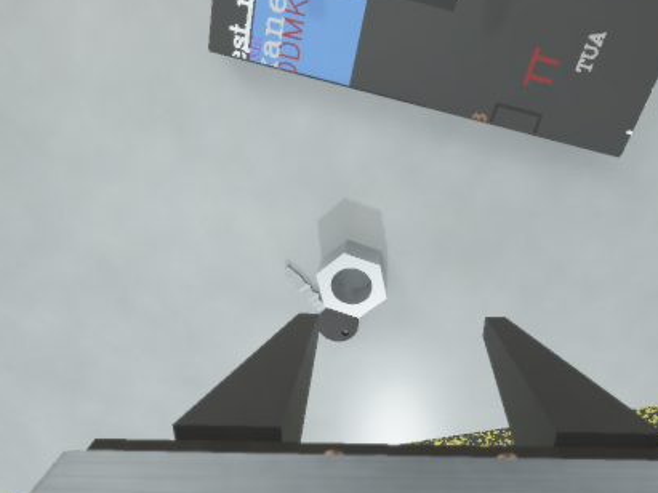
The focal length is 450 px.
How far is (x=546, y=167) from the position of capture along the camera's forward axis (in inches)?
7.89

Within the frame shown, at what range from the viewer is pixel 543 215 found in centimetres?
21.0

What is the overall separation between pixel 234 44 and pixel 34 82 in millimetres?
103

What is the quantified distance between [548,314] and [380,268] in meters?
0.098

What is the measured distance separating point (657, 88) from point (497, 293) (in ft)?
0.391

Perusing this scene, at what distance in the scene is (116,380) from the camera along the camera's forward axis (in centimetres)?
29.4

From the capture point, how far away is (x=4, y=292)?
0.277 m

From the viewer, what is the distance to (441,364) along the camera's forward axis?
0.255 meters

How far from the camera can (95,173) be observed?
237mm

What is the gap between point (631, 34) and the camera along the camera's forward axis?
16.2 centimetres

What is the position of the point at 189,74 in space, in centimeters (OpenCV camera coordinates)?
(-6.1, -7.8, 20.9)

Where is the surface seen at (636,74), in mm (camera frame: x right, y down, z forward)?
(124, -69, 167)

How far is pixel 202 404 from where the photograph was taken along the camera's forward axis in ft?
0.336
